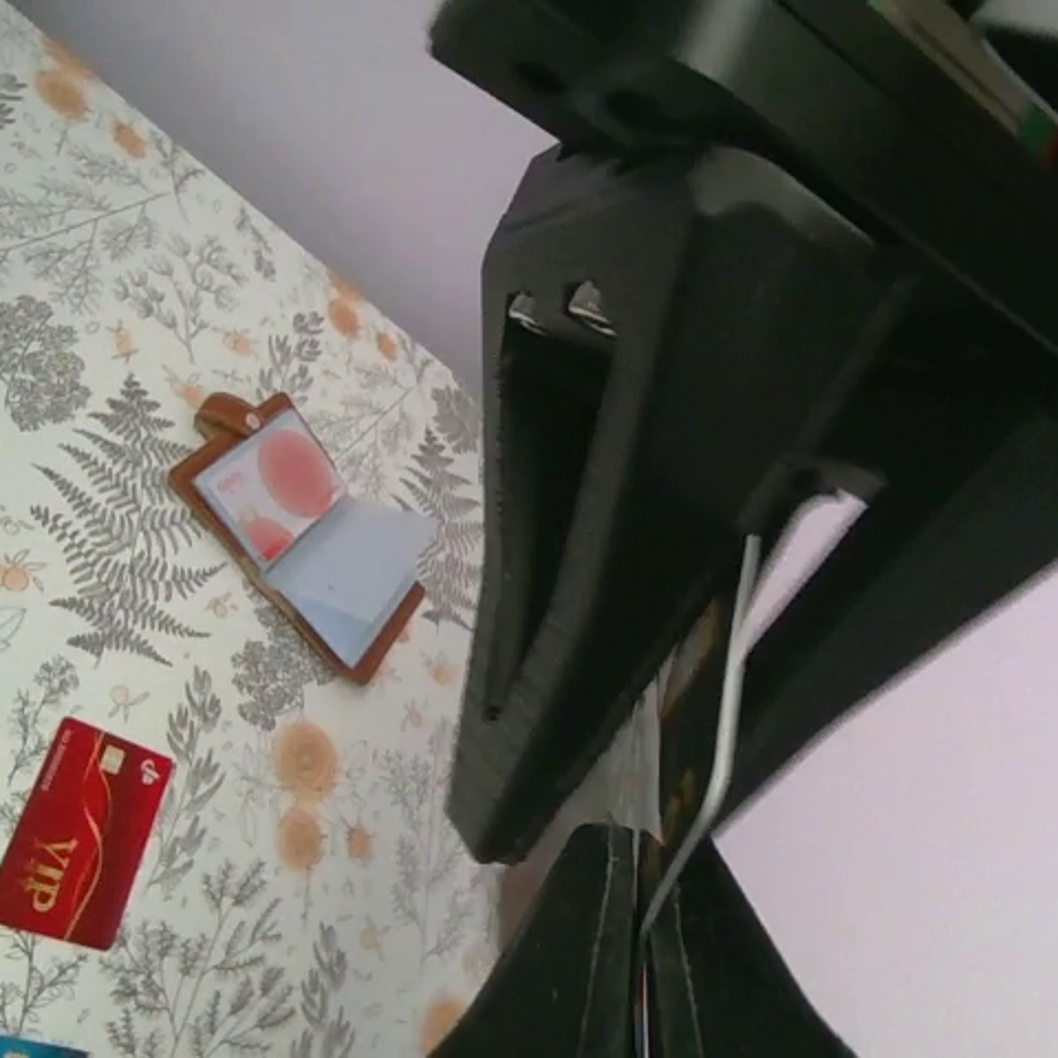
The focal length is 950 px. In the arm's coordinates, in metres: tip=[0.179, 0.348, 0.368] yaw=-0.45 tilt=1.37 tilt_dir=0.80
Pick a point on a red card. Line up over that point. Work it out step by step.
Red card: pixel (80, 838)
Going straight down, the gripper lands: left of the picture
Offset right in the picture ~ 0.094 m
Offset up in the picture ~ 0.132 m
Picture right, in the arm's axes = (cos(yaw), sin(yaw)) = (cos(-0.45), sin(-0.45)) = (0.900, -0.435)
Picture up, in the arm's axes = (-sin(yaw), cos(yaw)) = (0.435, 0.900)
Move = offset right * picture right + offset up * picture up = 0.094 * (0.900, -0.435) + 0.132 * (0.435, 0.900) = (0.142, 0.078) m
New position = tip + move = (0.179, 0.348) + (0.142, 0.078) = (0.321, 0.426) m
Distance to move = sqrt(0.142**2 + 0.078**2) = 0.162 m
Lined up to begin with (within 0.02 m)? 0.162 >= 0.02, so no
